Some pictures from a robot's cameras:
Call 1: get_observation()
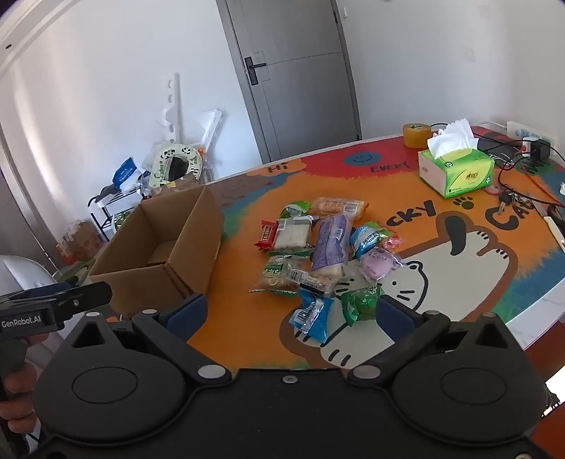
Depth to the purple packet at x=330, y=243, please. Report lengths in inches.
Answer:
13.1
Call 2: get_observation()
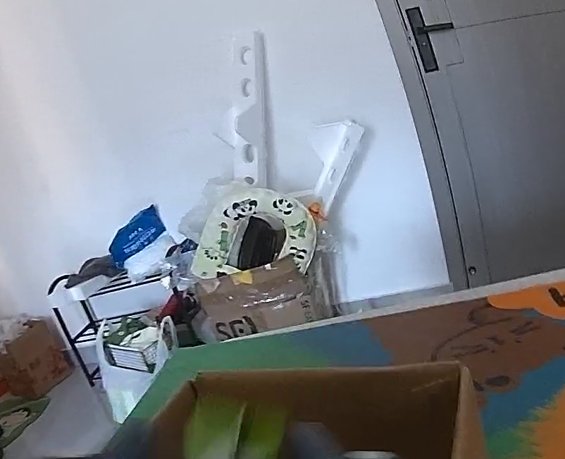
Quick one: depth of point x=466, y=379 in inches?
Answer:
8.4
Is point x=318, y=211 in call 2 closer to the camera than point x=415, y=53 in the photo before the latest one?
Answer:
nope
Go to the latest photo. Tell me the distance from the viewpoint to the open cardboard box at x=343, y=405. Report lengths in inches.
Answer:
9.9
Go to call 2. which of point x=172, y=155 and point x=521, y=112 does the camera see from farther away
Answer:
point x=172, y=155
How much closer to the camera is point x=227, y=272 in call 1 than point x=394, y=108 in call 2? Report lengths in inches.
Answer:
54.0
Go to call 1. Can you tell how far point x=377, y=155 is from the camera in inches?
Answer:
23.5
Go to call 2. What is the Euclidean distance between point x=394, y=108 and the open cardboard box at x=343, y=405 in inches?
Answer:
64.1
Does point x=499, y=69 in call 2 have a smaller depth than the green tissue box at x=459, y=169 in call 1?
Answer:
nope
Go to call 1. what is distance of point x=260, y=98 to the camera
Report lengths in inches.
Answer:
70.0
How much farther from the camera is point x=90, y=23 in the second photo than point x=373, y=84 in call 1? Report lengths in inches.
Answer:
14.7
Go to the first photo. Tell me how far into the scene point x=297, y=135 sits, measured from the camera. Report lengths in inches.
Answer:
78.4
